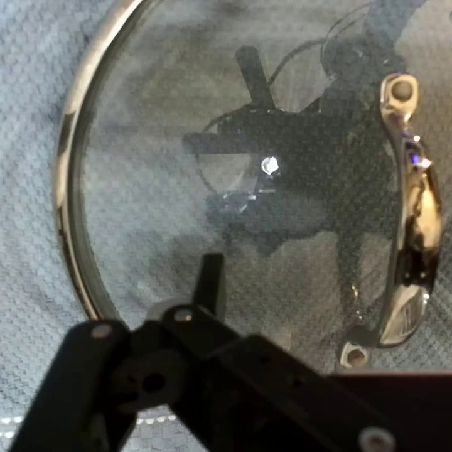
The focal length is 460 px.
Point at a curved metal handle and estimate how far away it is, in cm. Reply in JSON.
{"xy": [417, 240], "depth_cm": 14.3}
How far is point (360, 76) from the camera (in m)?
0.19
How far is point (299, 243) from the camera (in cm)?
21.3
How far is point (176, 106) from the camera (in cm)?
18.9
